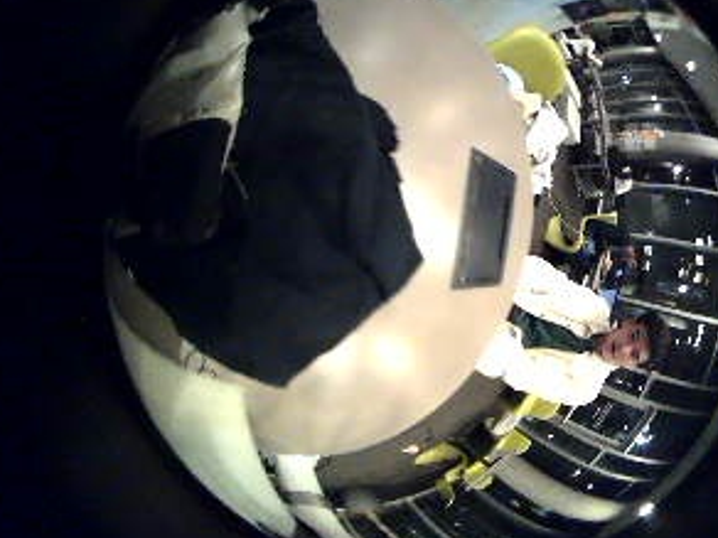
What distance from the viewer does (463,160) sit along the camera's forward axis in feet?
0.687

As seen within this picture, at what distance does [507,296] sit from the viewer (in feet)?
1.001

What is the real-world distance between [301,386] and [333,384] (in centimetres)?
4.4

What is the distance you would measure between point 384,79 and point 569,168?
3.330 m

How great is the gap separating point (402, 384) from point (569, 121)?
8.956ft

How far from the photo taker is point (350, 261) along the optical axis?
0.629ft

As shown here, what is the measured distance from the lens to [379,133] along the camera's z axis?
0.516 ft

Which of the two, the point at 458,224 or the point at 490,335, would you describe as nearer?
the point at 458,224

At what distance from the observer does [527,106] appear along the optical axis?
0.249 m

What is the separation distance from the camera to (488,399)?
1.746 metres

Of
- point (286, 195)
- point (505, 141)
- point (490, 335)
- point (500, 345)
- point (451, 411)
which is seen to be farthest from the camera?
point (451, 411)

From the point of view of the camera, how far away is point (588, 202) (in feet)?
5.086

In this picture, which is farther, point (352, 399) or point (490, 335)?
point (490, 335)

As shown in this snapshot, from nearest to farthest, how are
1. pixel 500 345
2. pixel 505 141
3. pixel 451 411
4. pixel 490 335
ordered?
pixel 505 141
pixel 490 335
pixel 500 345
pixel 451 411

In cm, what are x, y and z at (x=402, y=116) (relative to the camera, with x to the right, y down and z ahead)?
(3.7, -18.6, 17.9)

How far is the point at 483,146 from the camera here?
0.209 meters

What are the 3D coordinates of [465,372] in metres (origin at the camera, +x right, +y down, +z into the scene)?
(0.203, 0.230, 0.323)

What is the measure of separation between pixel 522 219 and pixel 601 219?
84.88 inches

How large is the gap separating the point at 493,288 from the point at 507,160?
25.7 centimetres

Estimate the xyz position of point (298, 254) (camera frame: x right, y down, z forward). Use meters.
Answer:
(-0.056, -0.012, 0.178)

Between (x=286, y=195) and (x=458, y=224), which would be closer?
(x=286, y=195)

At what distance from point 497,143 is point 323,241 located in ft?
1.082

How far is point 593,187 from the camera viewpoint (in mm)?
1034
